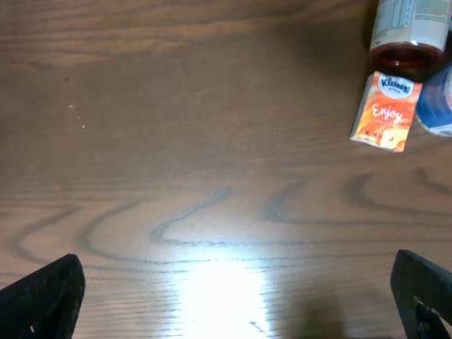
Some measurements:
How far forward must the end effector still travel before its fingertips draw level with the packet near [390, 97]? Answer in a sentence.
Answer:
The fingertips would draw level with the packet near [390, 97] after a forward move of 241 mm.
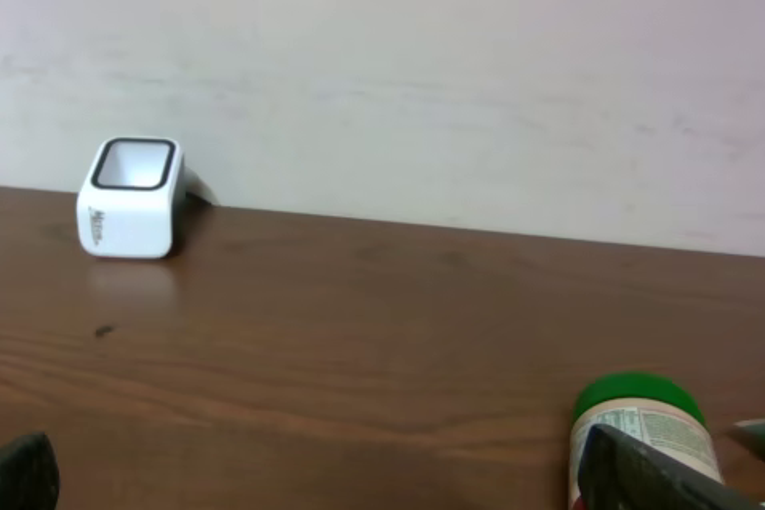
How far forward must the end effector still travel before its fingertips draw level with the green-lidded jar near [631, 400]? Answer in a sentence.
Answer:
The fingertips would draw level with the green-lidded jar near [631, 400] after a forward move of 152 mm.
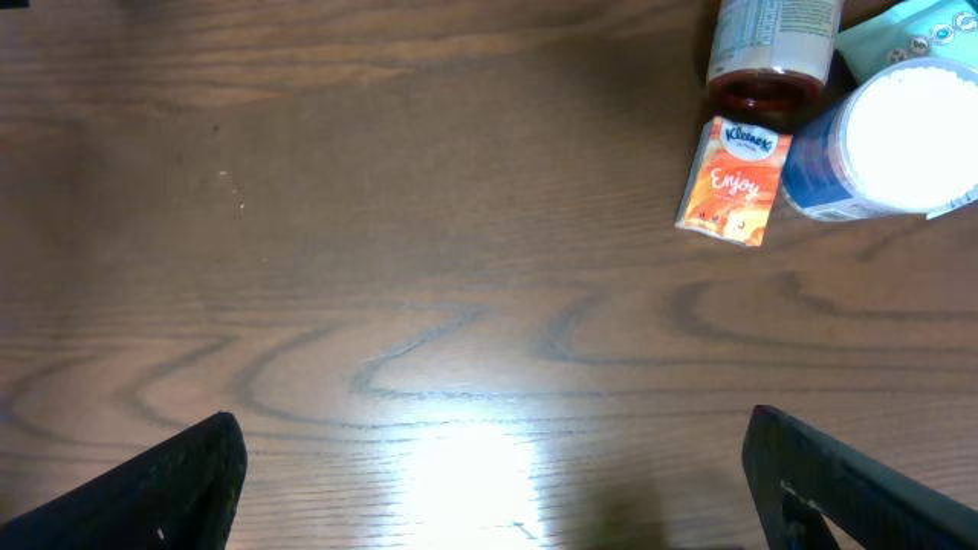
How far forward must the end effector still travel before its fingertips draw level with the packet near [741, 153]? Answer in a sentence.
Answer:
The fingertips would draw level with the packet near [741, 153] after a forward move of 243 mm.
